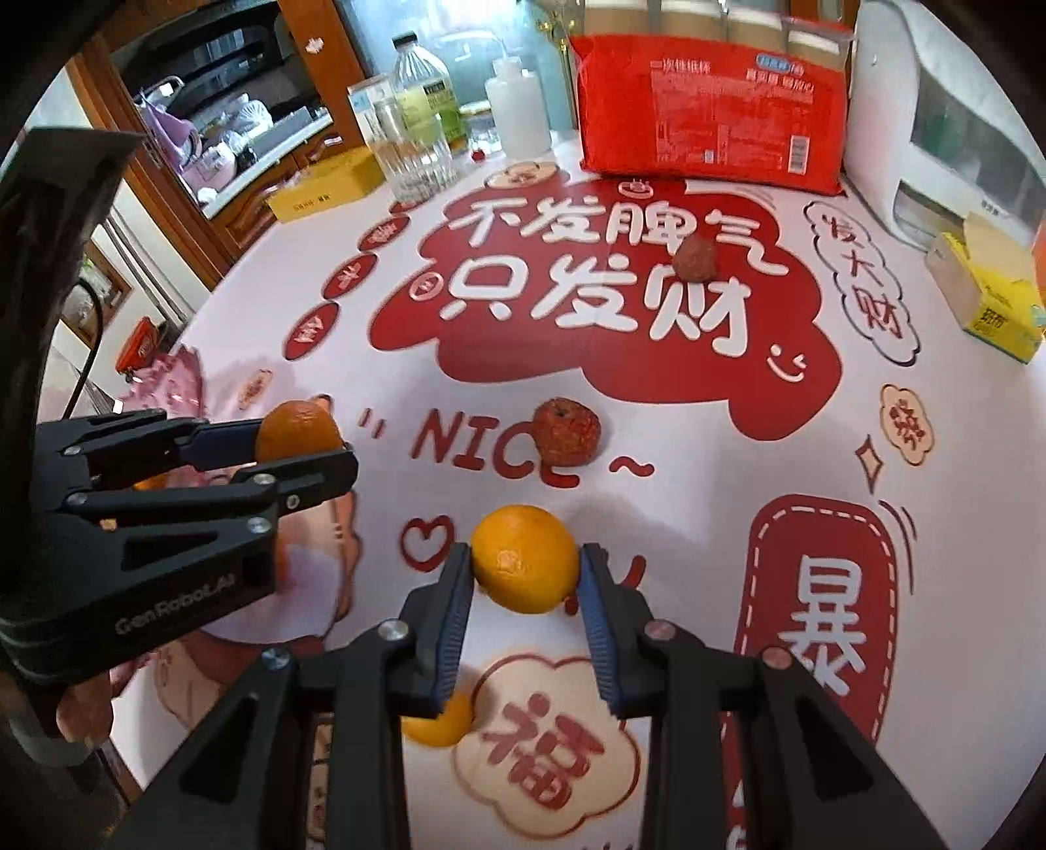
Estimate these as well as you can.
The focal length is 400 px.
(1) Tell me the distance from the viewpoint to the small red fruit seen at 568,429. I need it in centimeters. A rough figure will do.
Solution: 18 cm
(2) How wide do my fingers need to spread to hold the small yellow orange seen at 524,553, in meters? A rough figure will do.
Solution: 0.03 m
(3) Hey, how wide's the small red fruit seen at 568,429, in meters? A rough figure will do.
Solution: 0.03 m
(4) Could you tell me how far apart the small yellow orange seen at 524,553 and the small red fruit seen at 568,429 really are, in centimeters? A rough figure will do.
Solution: 8 cm
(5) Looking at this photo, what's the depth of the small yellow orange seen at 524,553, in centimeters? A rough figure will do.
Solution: 11 cm
